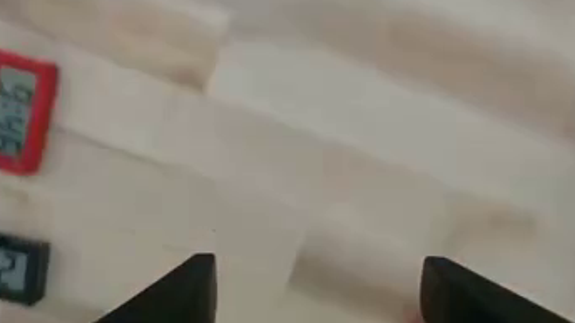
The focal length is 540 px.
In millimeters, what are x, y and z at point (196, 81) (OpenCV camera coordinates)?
(-49, -43, 293)

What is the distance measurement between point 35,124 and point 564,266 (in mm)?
301

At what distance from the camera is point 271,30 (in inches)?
11.46

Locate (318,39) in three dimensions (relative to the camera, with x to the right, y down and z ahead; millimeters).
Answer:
(16, -64, 292)

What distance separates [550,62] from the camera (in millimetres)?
295

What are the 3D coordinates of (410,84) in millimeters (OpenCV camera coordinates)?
(66, -41, 295)

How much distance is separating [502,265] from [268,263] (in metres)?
0.13

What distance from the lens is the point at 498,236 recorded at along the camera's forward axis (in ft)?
1.00

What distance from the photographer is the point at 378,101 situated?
296mm

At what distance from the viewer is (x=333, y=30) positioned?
291mm

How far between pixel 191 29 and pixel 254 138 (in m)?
0.07

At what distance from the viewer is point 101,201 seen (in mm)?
300

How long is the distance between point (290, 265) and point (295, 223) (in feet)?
0.08

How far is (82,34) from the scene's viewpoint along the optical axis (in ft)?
0.95

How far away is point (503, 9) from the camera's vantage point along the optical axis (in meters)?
0.29

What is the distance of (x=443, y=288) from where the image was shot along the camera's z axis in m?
0.09

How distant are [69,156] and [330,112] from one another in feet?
0.48

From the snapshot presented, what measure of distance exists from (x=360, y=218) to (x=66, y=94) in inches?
6.90
